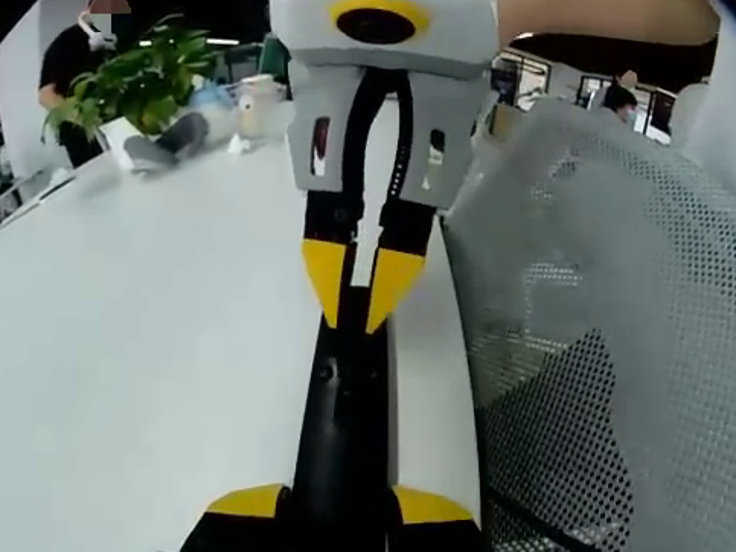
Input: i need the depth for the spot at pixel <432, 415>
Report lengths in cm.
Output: Approximately 15.0 cm.
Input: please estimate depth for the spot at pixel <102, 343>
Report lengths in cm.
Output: Approximately 17.2 cm.
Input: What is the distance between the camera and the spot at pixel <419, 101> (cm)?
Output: Approximately 12.7 cm.
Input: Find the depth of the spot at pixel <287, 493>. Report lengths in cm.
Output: Approximately 9.0 cm.
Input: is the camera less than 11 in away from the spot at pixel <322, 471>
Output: Yes.
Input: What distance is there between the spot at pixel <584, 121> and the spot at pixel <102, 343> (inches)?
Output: Approximately 14.2 in.
